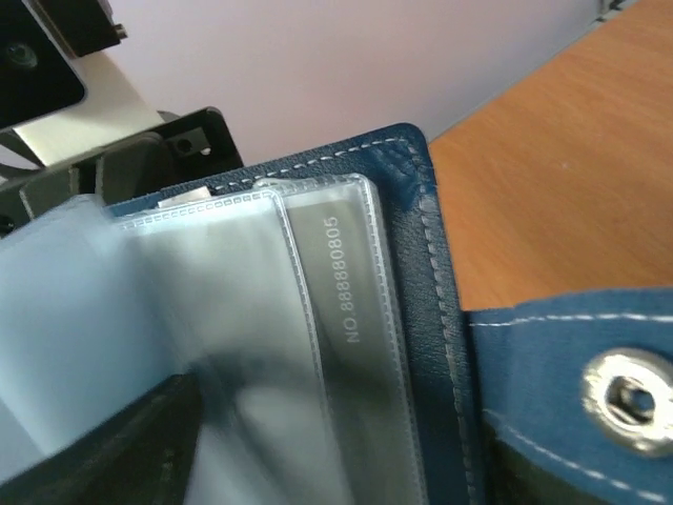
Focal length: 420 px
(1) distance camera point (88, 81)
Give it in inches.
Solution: Approximately 5.6 in.
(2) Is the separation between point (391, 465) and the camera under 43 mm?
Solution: Nope
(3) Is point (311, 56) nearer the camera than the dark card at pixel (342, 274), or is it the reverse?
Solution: The dark card at pixel (342, 274) is closer to the camera.
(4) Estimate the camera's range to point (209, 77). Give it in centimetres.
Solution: Approximately 60.3 cm.
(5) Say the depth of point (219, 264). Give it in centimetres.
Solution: Estimated at 9.3 cm.
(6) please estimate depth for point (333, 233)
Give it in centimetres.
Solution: It's about 8.3 cm away.
